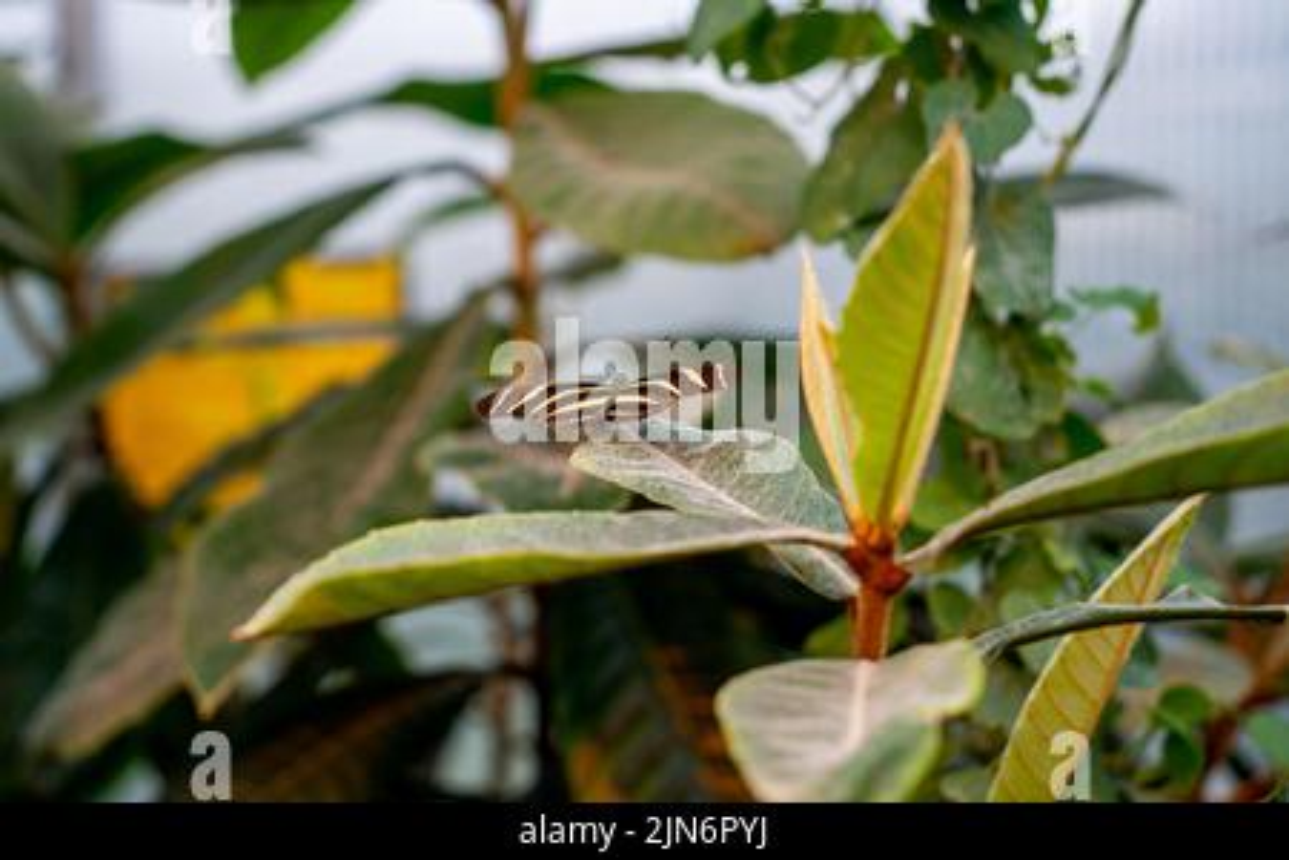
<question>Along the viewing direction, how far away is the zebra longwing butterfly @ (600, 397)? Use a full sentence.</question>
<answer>Measured from the camera, the zebra longwing butterfly @ (600, 397) is 26.3 inches away.</answer>
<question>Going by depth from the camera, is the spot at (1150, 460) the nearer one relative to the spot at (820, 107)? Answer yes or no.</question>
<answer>Yes</answer>
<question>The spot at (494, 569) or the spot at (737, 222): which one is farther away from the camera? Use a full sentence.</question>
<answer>When the spot at (494, 569) and the spot at (737, 222) are compared by camera distance, the farther is the spot at (737, 222).</answer>
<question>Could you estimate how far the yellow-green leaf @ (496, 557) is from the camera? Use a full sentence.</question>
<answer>The yellow-green leaf @ (496, 557) has a depth from the camera of 22.5 inches.</answer>
